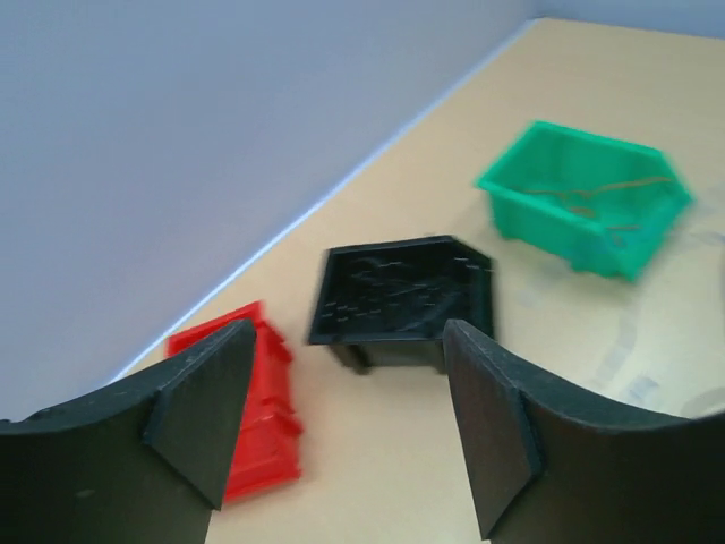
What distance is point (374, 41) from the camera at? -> About 60.5cm.
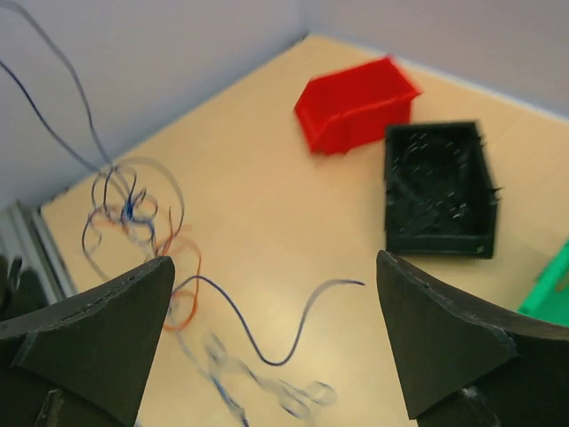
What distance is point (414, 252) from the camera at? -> About 42.6cm.
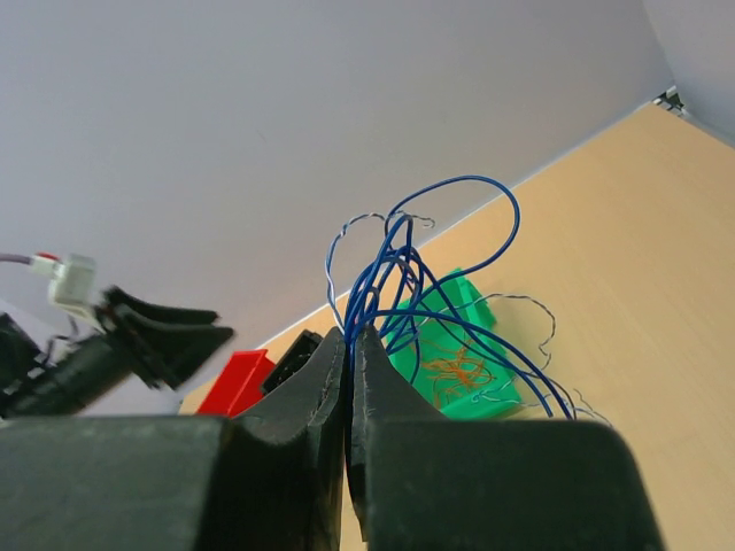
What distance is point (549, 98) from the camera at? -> About 66.7cm.
